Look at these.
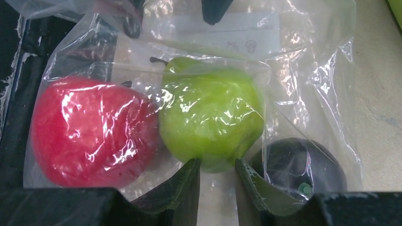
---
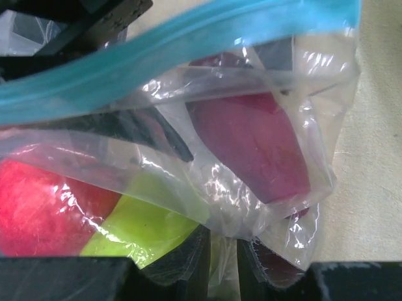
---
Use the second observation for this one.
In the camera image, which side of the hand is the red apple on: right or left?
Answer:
Left.
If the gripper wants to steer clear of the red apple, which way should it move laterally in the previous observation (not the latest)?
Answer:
Right.
